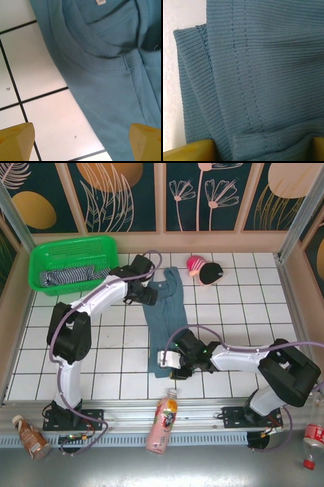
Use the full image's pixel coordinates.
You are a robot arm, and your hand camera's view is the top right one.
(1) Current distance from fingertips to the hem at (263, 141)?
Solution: 1.5 cm
